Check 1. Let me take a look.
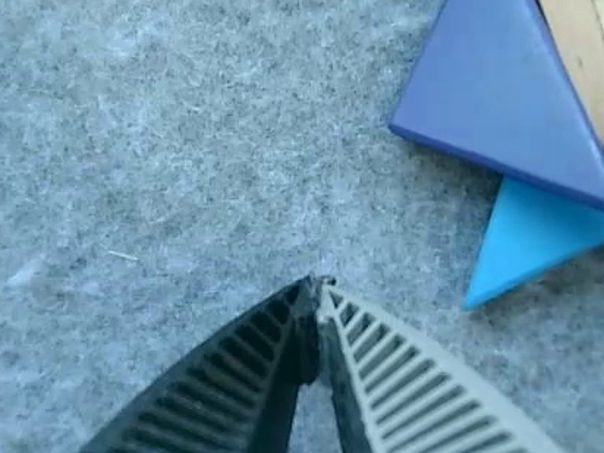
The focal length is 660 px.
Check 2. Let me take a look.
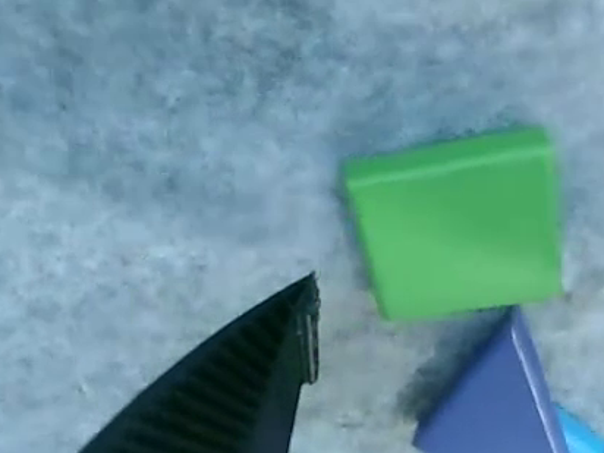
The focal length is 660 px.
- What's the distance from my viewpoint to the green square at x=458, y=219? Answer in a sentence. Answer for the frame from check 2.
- I'd say 11.2 centimeters.
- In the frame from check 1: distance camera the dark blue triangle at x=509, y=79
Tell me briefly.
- Close to 11.6 centimeters.
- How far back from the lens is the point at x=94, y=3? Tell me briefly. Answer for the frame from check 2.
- Looks like 10.3 centimeters.
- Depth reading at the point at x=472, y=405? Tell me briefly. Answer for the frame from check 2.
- 14.4 centimeters from the camera.
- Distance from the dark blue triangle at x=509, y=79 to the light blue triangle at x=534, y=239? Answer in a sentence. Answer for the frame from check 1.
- My estimate is 2.9 centimeters.
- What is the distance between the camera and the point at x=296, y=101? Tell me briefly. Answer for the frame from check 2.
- Estimated at 11.1 centimeters.
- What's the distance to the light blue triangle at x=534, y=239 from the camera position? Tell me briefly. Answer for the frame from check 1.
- 11.9 centimeters from the camera.
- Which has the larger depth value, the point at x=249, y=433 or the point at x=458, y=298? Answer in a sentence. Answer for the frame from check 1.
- The more distant is the point at x=458, y=298.
